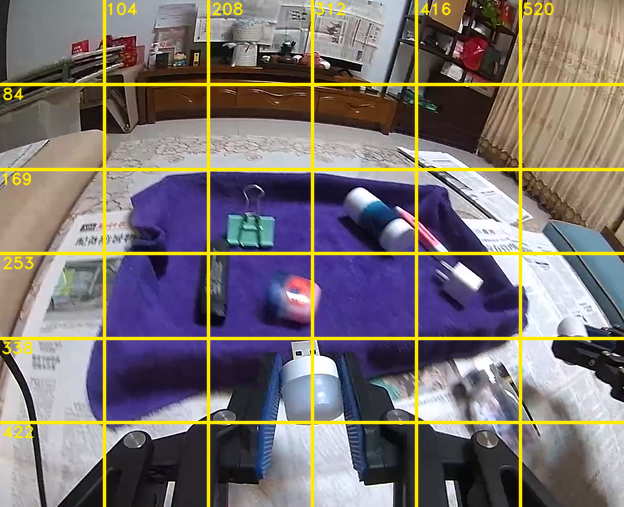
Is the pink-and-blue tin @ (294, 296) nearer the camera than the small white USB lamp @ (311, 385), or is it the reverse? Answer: The small white USB lamp.
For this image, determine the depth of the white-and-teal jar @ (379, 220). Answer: 0.284m.
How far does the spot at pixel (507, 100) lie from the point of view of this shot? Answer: 2.057m.
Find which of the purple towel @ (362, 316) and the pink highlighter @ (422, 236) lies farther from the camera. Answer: The pink highlighter.
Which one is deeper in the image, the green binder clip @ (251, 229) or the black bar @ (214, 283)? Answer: The green binder clip.
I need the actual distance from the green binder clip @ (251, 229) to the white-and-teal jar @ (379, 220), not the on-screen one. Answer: 0.122m.
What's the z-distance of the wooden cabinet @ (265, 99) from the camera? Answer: 1.820m.
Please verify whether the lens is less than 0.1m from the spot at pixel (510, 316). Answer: No.
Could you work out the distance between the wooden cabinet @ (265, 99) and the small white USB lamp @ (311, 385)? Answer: 2.068m.
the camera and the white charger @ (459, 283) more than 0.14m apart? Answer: Yes.
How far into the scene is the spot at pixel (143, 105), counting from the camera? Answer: 1.592m.
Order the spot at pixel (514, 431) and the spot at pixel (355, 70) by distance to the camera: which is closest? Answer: The spot at pixel (514, 431).
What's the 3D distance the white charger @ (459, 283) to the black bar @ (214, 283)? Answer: 0.213m.
